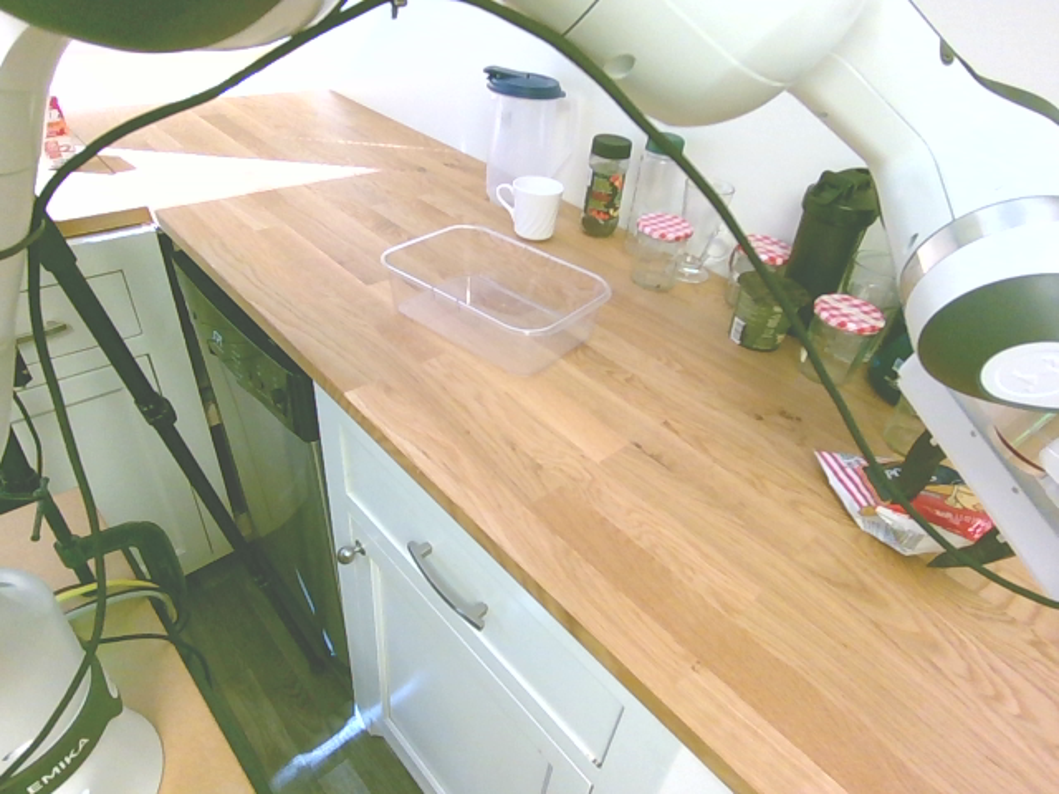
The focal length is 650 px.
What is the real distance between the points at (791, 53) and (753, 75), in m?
0.012
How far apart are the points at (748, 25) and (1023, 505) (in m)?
0.378
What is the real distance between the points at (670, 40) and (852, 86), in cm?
17.1
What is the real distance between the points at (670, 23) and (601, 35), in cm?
2.3
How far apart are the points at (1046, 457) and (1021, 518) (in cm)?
6.9
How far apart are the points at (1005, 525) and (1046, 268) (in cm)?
22.9
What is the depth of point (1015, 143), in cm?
32.4
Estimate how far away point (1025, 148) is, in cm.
32.0
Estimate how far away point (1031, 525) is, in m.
0.411
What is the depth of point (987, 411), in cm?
43.4
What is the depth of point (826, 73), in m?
0.312
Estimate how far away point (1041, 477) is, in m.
0.399
